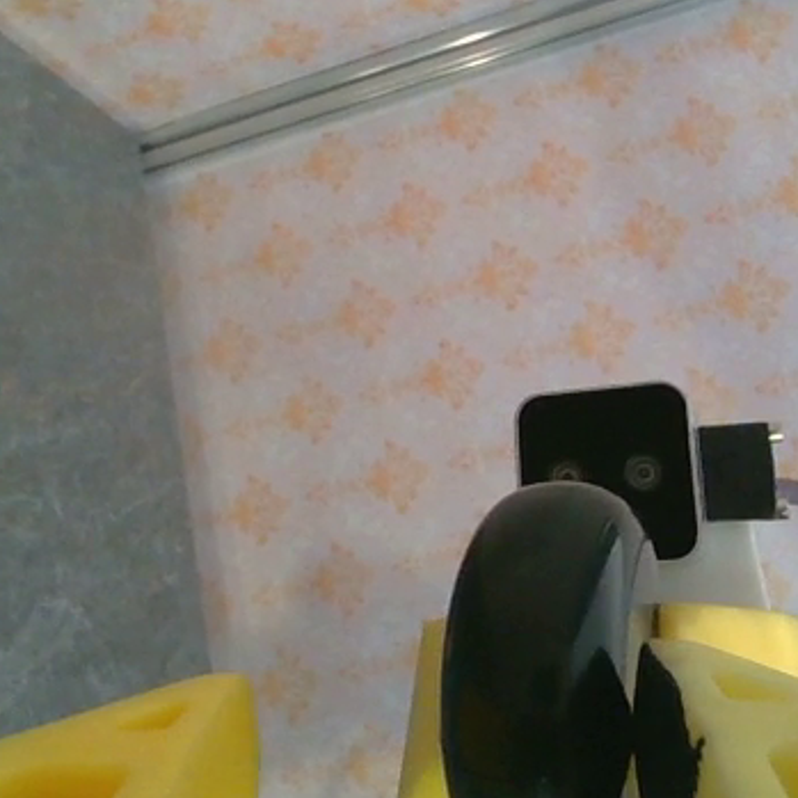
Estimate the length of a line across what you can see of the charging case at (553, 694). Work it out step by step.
Physical size ≈ 2.0 cm
Edge pixels: (443, 689), (632, 698)
Size in the image = √((632 − 443)² + (698 − 689)²) = 189 px
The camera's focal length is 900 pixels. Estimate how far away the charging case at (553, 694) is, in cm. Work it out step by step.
Distance = focal length × physical size / size in the image = 900 × 2.0 / 189 = 9.5 cm
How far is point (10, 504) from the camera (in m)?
0.511
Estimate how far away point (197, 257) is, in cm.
81.2
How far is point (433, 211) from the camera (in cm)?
76.5
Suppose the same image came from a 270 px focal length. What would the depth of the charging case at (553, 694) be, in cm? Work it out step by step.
Distance = focal length × physical size / size in the image = 270 × 2.0 / 189 = 2.9 cm
